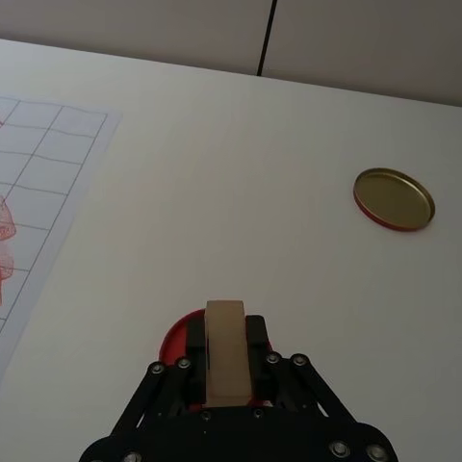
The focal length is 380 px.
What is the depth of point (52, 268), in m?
0.242
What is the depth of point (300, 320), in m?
0.242
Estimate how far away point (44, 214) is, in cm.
26.4
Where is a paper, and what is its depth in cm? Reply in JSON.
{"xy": [1, 166], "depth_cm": 28.2}
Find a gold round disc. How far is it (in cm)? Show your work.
Pixel: (393, 199)
Opposite edges: (357, 177), (429, 221)
Span in the image = √((429 − 357)² + (221 − 177)²) = 84 px
Physical span ≈ 6.6 cm
Depth = focal length × physical span ÷ span in the image = 380 × 6.6 ÷ 84 = 29.9 cm
